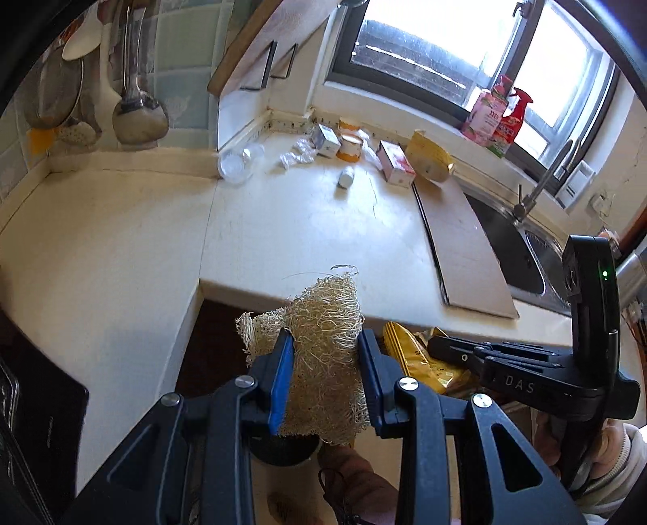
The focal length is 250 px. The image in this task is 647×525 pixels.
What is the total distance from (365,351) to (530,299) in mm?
470

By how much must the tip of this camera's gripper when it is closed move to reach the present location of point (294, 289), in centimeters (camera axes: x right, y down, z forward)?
(-2.8, -1.9, 12.7)

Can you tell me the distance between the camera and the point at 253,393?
0.072 metres

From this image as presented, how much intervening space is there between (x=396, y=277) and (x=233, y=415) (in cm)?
27.2

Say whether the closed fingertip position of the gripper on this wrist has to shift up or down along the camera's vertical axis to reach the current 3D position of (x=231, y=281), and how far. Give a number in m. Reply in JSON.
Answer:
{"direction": "up", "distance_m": 0.027}

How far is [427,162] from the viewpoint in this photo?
47.7 cm

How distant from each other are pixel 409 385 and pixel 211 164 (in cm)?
37.8

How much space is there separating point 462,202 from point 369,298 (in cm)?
40.0

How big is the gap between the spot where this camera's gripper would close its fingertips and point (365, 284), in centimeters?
16.3

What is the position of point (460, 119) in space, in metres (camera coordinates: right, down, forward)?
(0.466, -0.522, 0.627)

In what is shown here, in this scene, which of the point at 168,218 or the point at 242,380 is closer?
the point at 242,380

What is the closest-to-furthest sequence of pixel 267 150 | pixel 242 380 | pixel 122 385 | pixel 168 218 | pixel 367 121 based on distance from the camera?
1. pixel 242 380
2. pixel 122 385
3. pixel 168 218
4. pixel 267 150
5. pixel 367 121

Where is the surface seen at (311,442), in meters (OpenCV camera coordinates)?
(-0.033, 0.506, 0.631)

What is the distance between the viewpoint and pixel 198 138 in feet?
0.986

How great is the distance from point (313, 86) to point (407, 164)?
0.977 feet

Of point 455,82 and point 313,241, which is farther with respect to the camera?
point 455,82

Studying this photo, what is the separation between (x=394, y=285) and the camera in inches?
11.54

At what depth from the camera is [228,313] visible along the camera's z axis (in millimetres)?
290

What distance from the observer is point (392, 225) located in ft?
1.208

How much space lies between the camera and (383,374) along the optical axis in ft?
0.273

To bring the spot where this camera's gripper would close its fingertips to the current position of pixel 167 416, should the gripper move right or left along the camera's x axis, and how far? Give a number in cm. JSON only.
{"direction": "left", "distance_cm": 4.7}

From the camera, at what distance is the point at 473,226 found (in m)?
0.434

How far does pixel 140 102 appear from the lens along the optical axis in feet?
0.726

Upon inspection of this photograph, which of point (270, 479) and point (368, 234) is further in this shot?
point (270, 479)

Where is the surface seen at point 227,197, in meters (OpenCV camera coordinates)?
(-0.132, -0.107, 0.320)

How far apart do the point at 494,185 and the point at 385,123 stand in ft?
1.385

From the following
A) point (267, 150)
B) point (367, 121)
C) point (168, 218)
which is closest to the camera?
point (168, 218)
